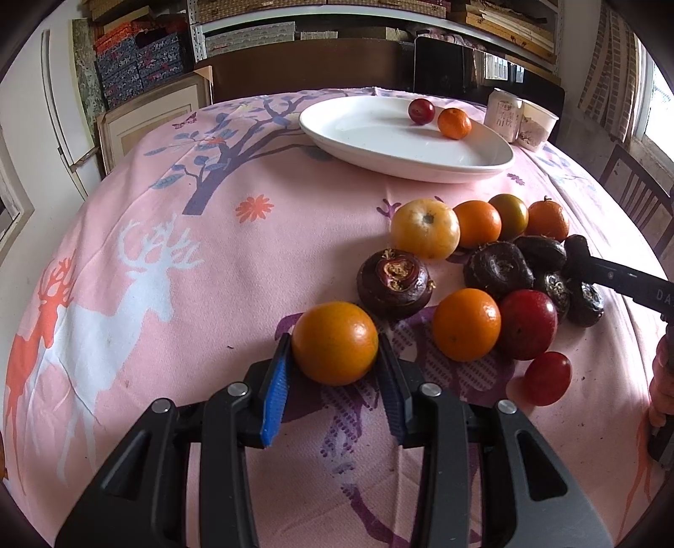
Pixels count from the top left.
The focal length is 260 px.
Query: Which is the closer of the two, pixel [551, 321] or pixel [178, 269]?
Result: That would be pixel [551, 321].
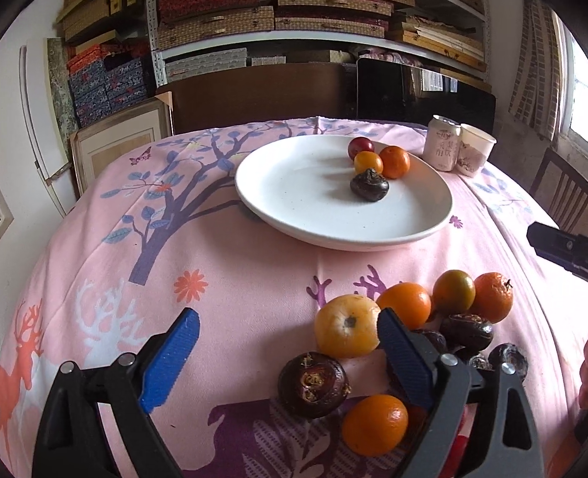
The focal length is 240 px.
Query: Which is the closer of the two, pixel [154, 70] or pixel [165, 427]?
Result: That would be pixel [165, 427].
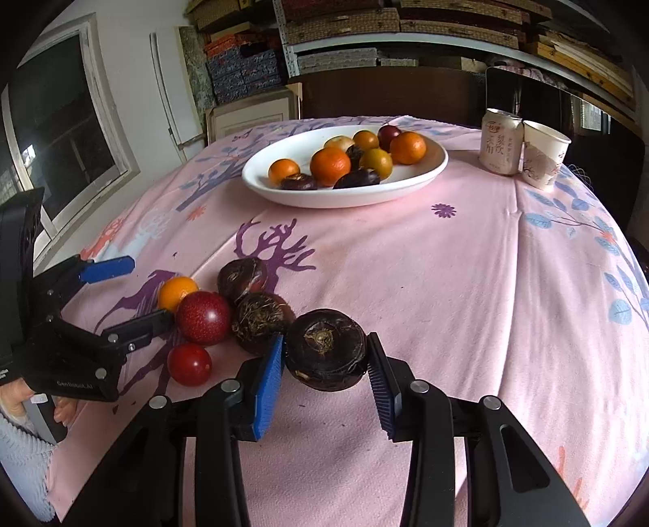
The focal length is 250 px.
Query: Which is the closer of the two, pixel [193, 258] or pixel [498, 311]?
Result: That would be pixel [498, 311].
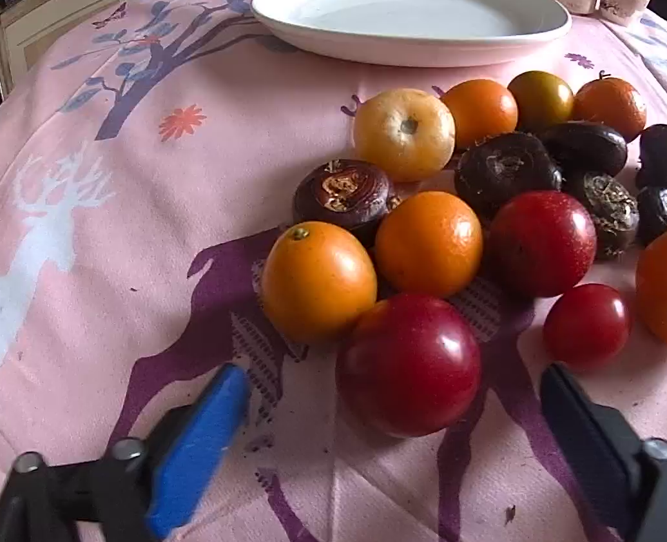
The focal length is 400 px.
Query: Which is the closer of the two, pixel [593, 290] or pixel [266, 366]?
Result: That would be pixel [593, 290].
